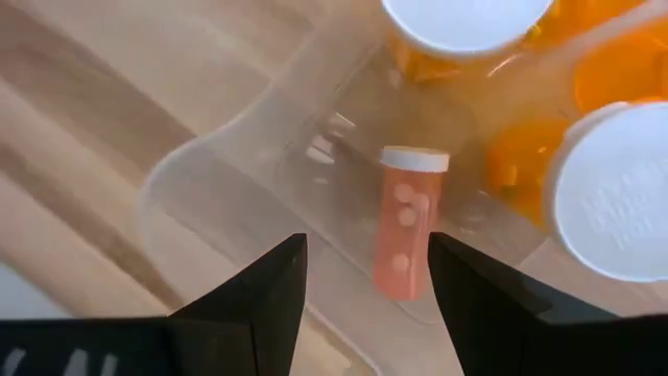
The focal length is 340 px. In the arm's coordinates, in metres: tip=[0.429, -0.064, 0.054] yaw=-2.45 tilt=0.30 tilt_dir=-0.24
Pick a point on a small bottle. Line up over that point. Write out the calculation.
Small bottle: at (415, 166)
Spot straight below the gripper: (382, 218)
Gap right in the picture ≈ 0.013 m
Gap up in the picture ≈ 0.023 m
Picture right, in the arm's axes = (cos(yaw), sin(yaw)) = (cos(-2.45), sin(-2.45)) = (-0.770, -0.638)
Picture up, in the arm's axes = (-sin(yaw), cos(yaw)) = (0.638, -0.770)
Move = gap right × picture right + gap up × picture up = 0.013 × (-0.770, -0.638) + 0.023 × (0.638, -0.770) = (0.005, -0.026) m
Goal = tip + move = (0.429, -0.064) + (0.005, -0.026) = (0.434, -0.090) m
Distance to move = √(0.005² + (-0.026)²) = 0.026 m
Lined up already (within 0.02 m)? 0.026 ≥ 0.02, so no
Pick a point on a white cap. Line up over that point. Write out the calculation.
White cap: at (606, 179)
Spot straight below the gripper: (382, 218)
Gap right in the picture ≈ 0.059 m
Gap up in the picture ≈ 0.024 m
Picture right, in the arm's axes = (cos(yaw), sin(yaw)) = (cos(-2.45), sin(-2.45)) = (-0.770, -0.638)
Picture up, in the arm's axes = (-sin(yaw), cos(yaw)) = (0.638, -0.770)
Move = gap right × picture right + gap up × picture up = 0.059 × (-0.770, -0.638) + 0.024 × (0.638, -0.770) = (-0.030, -0.056) m
Goal = tip + move = (0.429, -0.064) + (-0.030, -0.056) = (0.399, -0.120) m
Distance to move = √((-0.030)² + (-0.056)²) = 0.064 m
Lined up already (within 0.02 m)? 0.064 ≥ 0.02, so no
